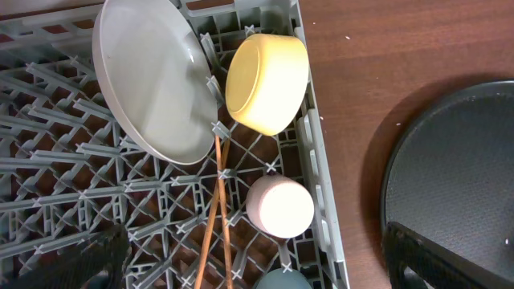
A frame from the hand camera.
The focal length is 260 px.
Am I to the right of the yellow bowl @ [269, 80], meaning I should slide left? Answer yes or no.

no

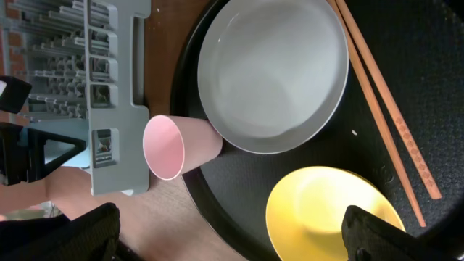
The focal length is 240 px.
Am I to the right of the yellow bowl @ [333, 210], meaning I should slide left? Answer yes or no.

no

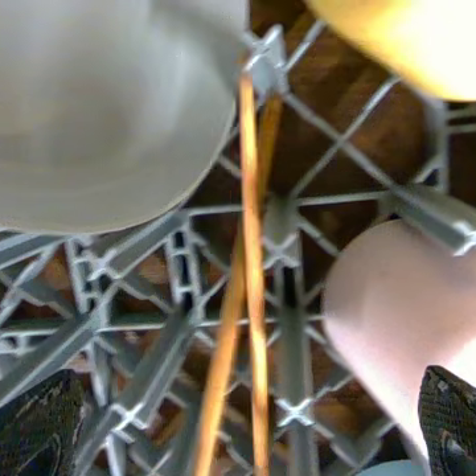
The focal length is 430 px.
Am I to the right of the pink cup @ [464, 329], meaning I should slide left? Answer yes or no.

no

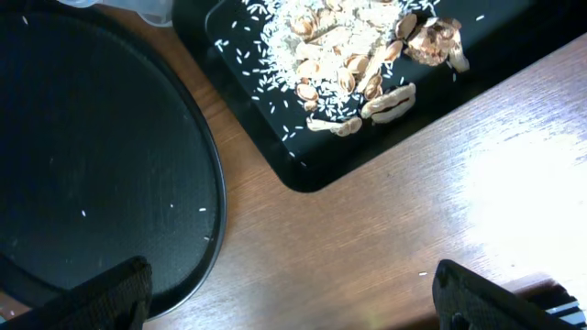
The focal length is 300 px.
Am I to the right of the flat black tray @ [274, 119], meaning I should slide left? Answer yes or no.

yes

